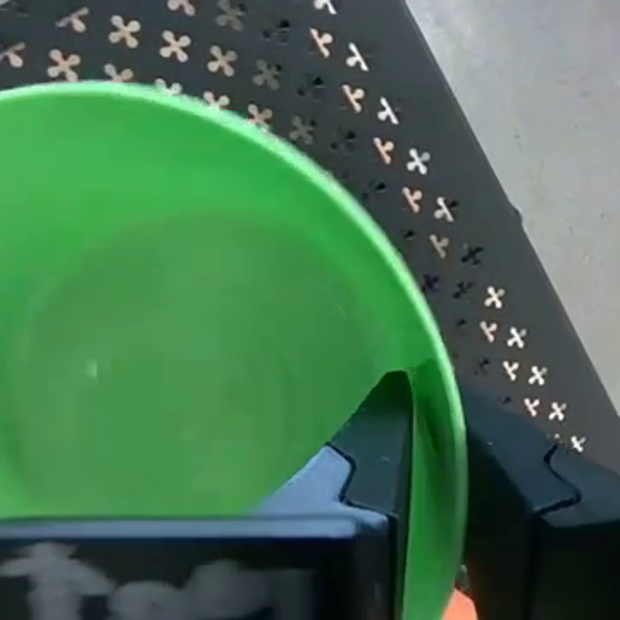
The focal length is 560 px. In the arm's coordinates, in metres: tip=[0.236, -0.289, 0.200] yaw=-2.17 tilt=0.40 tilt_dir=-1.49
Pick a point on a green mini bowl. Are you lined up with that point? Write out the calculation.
Green mini bowl: pixel (130, 328)
Spot straight below the gripper: (361, 352)
Gap right in the picture ≈ -0.060 m
Gap up in the picture ≈ 0.011 m
Picture right, in the arm's axes = (cos(yaw), sin(yaw)) = (cos(-2.17), sin(-2.17)) = (-0.564, -0.826)
Picture up, in the arm's axes = (-sin(yaw), cos(yaw)) = (0.826, -0.564)
Move = gap right · picture right + gap up · picture up = -0.060 · (-0.564, -0.826) + 0.011 · (0.826, -0.564) = (0.043, 0.043) m
New position = tip + move = (0.236, -0.289) + (0.043, 0.043) = (0.279, -0.246) m
Length of the move = √(0.043² + 0.043²) = 0.061 m
Lined up (within 0.02 m)? 0.061 ≥ 0.02, so no
